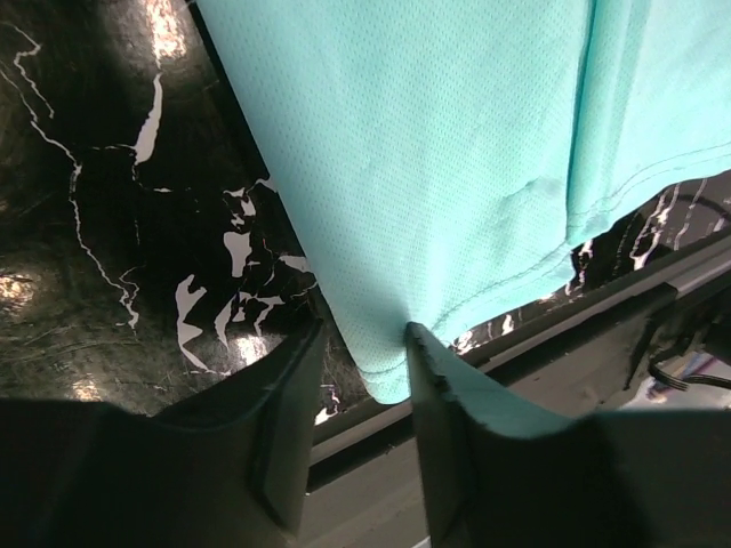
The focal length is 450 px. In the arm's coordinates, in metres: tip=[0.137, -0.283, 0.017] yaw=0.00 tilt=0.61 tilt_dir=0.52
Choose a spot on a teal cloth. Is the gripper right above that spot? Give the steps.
Teal cloth: pixel (448, 143)
Going straight down, the gripper lands at: (361, 335)
Gap right in the image ≈ 0.033 m
Gap up in the image ≈ 0.059 m
Image right, in the arm's axes = (cos(yaw), sin(yaw)) = (cos(0.00), sin(0.00)) = (1.000, 0.000)
Image up, in the arm's axes = (-sin(yaw), cos(yaw)) = (0.000, 1.000)
Move = gap right * image right + gap up * image up = 0.033 * (1.000, 0.000) + 0.059 * (0.000, 1.000) = (0.033, 0.059) m
New position = tip + move = (0.137, -0.283) + (0.033, 0.059) = (0.170, -0.224) m
Distance to move = sqrt(0.033^2 + 0.059^2) = 0.068 m
Lined up (within 0.02 m)? 0.068 >= 0.02, so no
